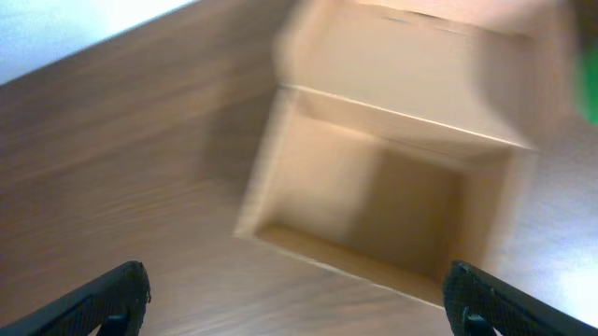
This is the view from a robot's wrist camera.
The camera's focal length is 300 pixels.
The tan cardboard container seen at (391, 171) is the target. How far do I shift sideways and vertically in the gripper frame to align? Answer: right 10.1 centimeters / down 7.7 centimeters
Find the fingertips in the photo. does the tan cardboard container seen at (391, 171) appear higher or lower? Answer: higher
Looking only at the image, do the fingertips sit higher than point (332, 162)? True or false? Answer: false
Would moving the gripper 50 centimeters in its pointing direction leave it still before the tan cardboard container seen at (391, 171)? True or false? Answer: false
